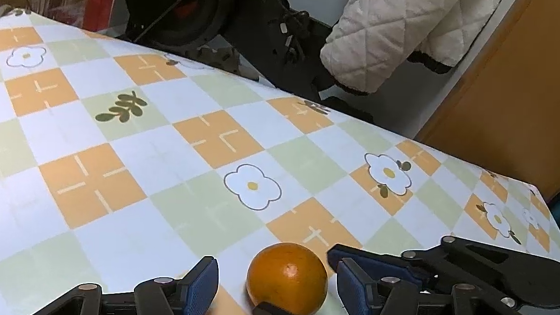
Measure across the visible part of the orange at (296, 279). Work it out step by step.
Real span ≈ 4.2 cm
Endpoints: (249, 268), (326, 286)
Apparent span = √((326 - 249)² + (286 - 268)²) = 79 px
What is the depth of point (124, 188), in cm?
20.3
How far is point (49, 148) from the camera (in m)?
0.20
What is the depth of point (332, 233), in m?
0.25
